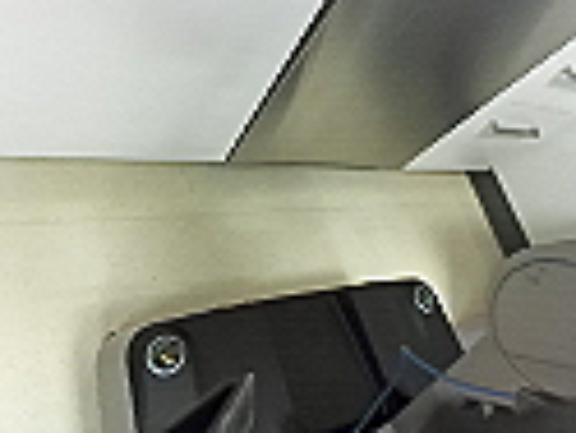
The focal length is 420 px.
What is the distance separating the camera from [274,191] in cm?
117.5

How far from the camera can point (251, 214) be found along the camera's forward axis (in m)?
1.10

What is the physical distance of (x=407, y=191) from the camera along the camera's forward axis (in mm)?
1450

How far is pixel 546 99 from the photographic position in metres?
1.13

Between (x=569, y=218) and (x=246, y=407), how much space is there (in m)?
1.57

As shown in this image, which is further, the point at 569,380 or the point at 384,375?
the point at 384,375

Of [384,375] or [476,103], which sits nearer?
[384,375]

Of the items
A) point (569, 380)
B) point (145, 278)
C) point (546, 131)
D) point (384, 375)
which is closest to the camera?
point (569, 380)

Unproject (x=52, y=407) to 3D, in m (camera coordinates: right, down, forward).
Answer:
(-0.417, 0.341, 0.767)

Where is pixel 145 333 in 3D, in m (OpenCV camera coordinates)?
(-0.200, 0.165, 0.600)

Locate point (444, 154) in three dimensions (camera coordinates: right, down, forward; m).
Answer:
(0.504, -0.201, 1.326)

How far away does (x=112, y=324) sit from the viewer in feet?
2.80

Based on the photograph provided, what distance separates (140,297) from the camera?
89.6cm

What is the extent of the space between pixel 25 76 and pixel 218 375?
534mm

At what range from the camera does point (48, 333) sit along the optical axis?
0.81m

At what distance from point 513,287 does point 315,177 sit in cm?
97.7

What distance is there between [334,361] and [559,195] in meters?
1.10

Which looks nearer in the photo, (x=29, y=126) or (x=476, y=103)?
(x=29, y=126)

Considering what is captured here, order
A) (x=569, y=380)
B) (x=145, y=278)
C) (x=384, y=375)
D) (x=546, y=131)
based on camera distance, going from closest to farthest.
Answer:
(x=569, y=380) → (x=384, y=375) → (x=145, y=278) → (x=546, y=131)

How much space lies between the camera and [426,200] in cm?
147.9

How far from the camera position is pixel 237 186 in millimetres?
1123

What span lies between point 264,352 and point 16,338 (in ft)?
1.55

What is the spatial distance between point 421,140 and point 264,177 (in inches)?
18.02
